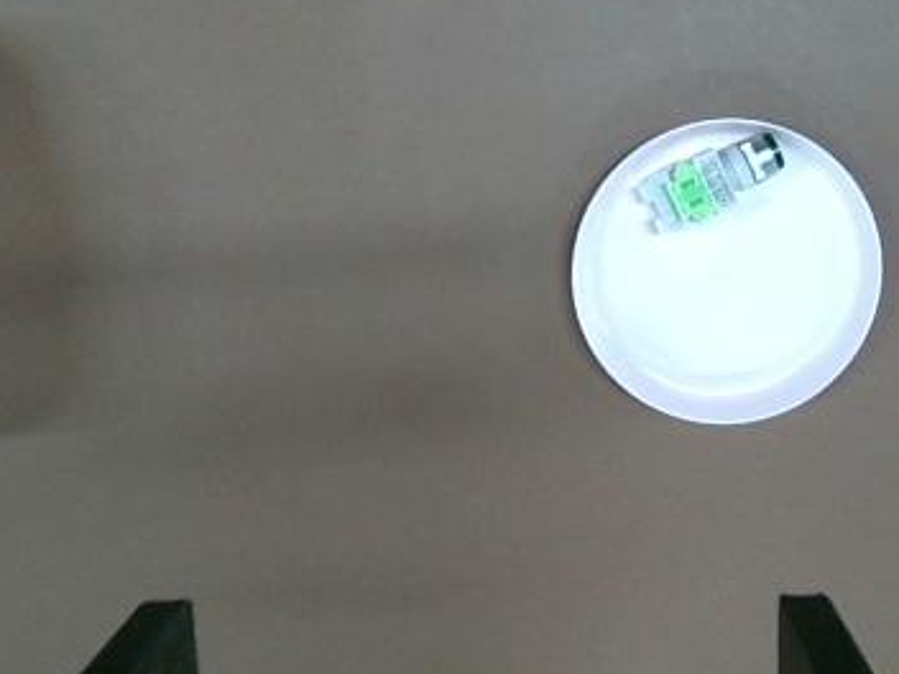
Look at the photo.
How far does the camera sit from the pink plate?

60.8 centimetres

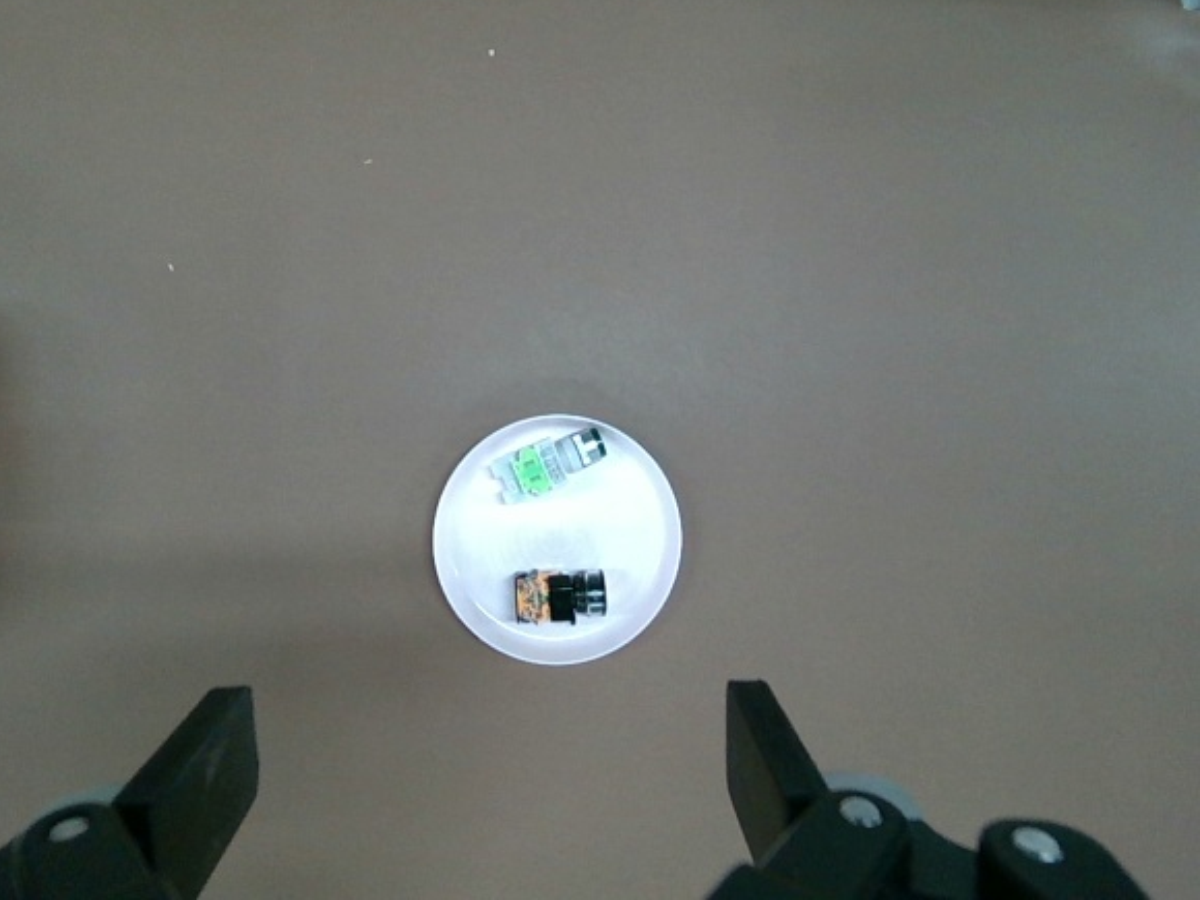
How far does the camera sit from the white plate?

61.3 centimetres

